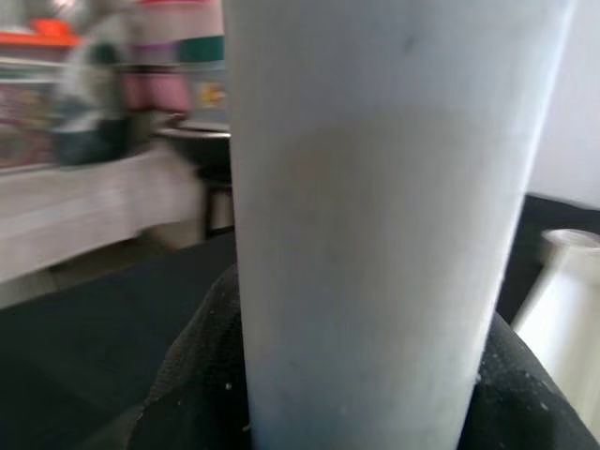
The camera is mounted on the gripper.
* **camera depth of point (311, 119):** 5.3 cm.
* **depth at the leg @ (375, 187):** 5.4 cm.
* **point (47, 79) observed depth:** 83.7 cm.
